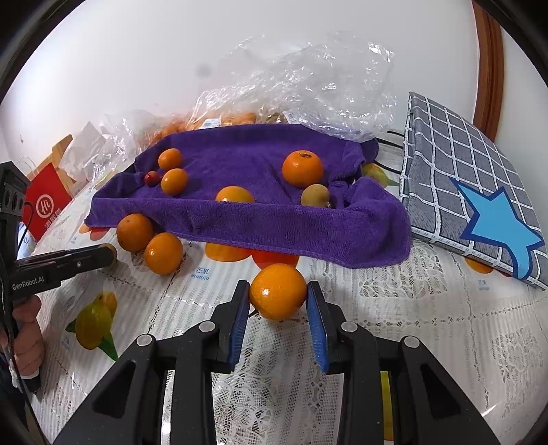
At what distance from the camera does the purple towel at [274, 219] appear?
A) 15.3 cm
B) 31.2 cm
A
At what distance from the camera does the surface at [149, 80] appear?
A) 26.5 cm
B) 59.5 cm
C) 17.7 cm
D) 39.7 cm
D
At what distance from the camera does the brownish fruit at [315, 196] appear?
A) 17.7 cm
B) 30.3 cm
A
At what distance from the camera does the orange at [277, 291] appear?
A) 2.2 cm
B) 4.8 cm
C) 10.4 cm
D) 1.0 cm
C
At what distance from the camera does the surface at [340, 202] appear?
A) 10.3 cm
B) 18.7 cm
B
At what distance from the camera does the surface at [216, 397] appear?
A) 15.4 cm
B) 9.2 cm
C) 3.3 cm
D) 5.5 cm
B
